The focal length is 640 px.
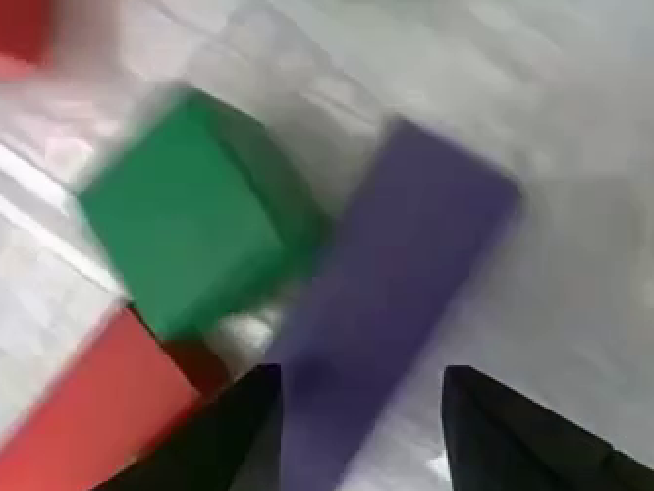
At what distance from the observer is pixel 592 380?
0.11 meters

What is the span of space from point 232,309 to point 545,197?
0.06 m

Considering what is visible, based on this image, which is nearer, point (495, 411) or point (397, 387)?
point (495, 411)

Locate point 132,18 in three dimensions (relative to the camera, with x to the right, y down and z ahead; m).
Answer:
(-0.042, -0.049, 0.139)

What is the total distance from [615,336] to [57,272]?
0.12m

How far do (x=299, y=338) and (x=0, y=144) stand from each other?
3.61 inches

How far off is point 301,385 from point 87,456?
0.05m

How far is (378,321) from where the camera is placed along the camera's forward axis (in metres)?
0.11

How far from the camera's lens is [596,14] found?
113 mm

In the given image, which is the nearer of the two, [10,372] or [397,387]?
[397,387]

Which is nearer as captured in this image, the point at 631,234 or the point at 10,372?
the point at 631,234

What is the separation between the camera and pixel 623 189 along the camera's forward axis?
0.11m

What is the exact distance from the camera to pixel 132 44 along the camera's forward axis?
13.9cm

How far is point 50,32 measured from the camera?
0.474ft

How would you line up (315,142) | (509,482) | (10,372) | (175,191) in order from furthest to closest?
(10,372) > (315,142) > (175,191) > (509,482)

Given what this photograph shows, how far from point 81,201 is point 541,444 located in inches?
3.19

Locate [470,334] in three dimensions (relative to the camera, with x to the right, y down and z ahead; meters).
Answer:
(0.026, 0.017, 0.118)

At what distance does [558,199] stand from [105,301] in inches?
3.79

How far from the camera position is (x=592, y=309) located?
0.11 metres

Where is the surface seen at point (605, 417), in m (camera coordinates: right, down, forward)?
(0.048, 0.030, 0.111)

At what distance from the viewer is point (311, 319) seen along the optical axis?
4.41 inches

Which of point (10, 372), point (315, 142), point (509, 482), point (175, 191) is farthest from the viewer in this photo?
point (10, 372)

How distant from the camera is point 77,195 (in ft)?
0.35
